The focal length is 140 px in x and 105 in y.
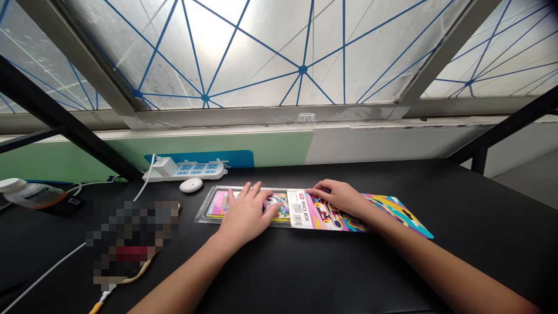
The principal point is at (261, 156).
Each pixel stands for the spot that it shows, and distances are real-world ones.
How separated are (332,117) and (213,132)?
0.384 metres

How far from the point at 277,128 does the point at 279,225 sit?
32.6 cm

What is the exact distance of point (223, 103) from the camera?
39.5 cm

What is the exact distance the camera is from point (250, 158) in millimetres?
481

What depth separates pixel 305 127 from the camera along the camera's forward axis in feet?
1.329

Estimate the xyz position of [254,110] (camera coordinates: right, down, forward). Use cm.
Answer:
(-2.0, -18.6, 42.2)

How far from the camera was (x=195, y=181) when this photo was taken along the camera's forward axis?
392 millimetres

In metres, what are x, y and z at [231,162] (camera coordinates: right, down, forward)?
(-0.104, 0.033, 0.494)

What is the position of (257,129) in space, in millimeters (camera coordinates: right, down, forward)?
(-10, -108, 425)

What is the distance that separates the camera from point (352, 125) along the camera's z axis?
41.7cm

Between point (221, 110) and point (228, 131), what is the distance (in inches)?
3.24

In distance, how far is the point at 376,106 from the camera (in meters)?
0.429

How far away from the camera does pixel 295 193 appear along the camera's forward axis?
338 millimetres

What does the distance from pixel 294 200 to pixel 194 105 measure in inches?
17.02

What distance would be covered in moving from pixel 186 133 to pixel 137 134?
146mm

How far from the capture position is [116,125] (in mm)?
419

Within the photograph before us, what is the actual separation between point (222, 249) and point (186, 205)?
0.196 m

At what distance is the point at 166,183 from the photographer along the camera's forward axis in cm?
42.7
